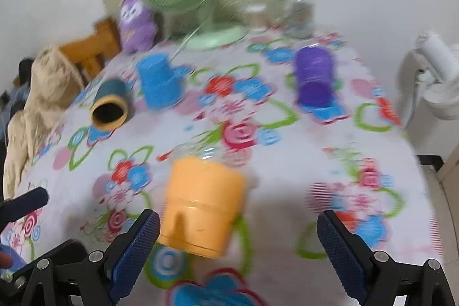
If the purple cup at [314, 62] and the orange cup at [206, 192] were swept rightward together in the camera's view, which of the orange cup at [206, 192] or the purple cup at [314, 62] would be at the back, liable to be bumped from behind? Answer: the orange cup
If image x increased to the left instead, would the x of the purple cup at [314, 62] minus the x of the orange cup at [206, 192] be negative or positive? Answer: negative
